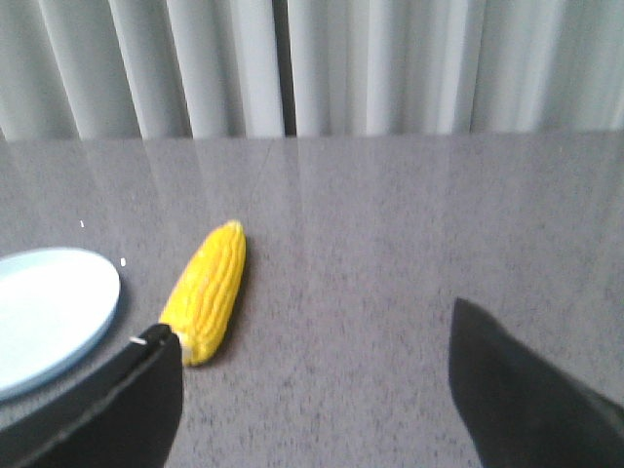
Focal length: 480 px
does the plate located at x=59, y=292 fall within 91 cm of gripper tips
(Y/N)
Y.
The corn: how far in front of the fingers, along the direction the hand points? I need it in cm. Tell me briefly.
The corn is 22.4 cm ahead.
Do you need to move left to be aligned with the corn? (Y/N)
Y.
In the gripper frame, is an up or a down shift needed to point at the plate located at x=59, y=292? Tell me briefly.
Move the gripper down.
